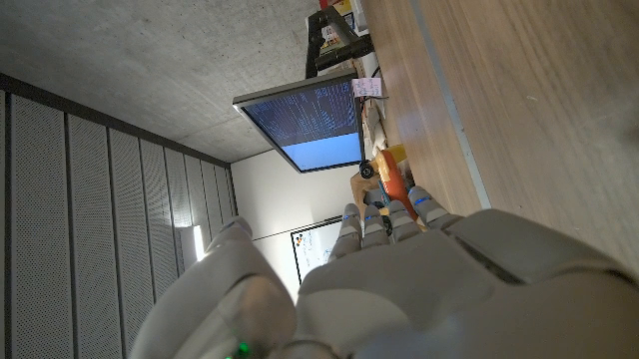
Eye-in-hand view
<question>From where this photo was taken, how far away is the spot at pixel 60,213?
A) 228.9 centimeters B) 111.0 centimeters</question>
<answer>B</answer>
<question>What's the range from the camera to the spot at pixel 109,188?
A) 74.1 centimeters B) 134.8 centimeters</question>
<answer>B</answer>
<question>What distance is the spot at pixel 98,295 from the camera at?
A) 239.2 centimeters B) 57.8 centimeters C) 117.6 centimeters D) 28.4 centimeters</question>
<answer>C</answer>
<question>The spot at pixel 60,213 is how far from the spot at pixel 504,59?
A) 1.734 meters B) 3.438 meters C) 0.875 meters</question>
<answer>A</answer>
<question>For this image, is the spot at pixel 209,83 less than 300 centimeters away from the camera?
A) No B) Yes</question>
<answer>B</answer>
